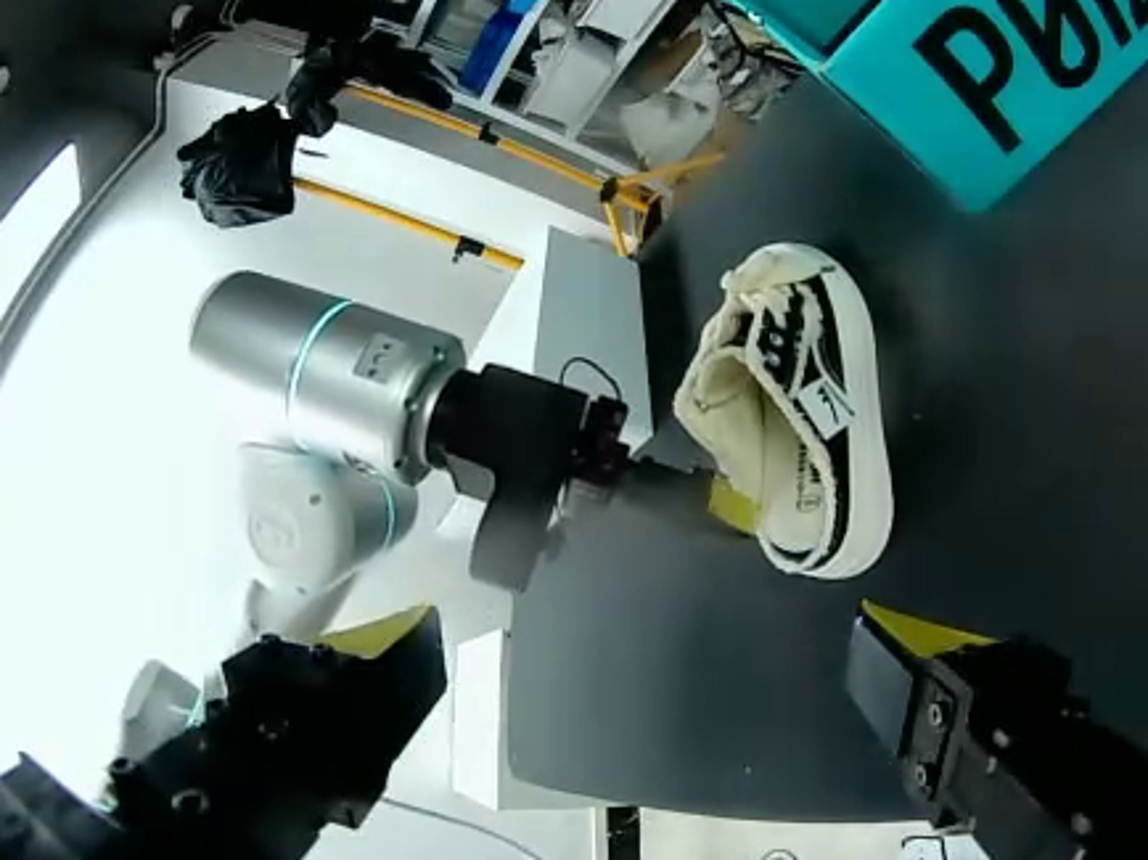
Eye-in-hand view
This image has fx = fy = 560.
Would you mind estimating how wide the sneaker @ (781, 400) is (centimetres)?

roughly 12.6cm

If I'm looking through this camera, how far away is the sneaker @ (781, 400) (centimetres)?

roughly 30.7cm

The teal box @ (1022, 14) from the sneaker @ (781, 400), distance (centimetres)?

roughly 26.9cm

